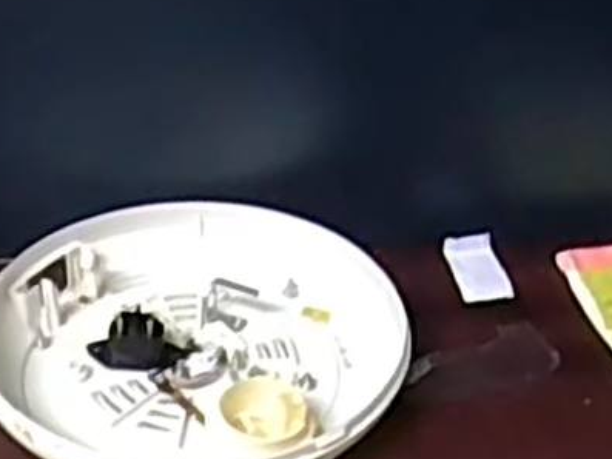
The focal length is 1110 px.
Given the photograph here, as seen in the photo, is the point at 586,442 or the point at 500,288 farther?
the point at 500,288

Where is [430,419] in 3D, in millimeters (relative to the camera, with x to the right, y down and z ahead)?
(61, 93, 541)

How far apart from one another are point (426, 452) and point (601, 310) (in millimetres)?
153

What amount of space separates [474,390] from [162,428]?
16.0cm

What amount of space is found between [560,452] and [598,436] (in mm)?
24

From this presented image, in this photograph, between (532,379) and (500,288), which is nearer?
(532,379)

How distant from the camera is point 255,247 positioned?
2.041ft

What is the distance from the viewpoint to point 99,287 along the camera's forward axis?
598 mm

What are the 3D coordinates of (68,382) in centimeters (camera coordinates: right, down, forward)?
(-11.4, 7.3, 53.0)

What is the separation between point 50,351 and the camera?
550 millimetres

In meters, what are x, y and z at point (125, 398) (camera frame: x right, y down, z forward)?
(-0.085, 0.080, 0.523)

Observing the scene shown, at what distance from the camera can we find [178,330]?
56.6 cm

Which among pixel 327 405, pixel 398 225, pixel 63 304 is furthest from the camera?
pixel 398 225

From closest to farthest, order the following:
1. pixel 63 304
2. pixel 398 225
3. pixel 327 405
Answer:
pixel 327 405
pixel 63 304
pixel 398 225

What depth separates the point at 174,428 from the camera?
1.660ft

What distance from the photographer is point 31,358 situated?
546 millimetres

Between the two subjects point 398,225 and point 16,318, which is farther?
point 398,225

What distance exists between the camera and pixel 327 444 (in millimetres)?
471

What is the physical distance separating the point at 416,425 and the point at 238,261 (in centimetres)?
14.6

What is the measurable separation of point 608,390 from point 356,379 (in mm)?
130

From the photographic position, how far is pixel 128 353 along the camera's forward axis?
0.544m

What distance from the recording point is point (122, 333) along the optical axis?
0.540 m

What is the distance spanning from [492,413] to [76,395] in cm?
20.2
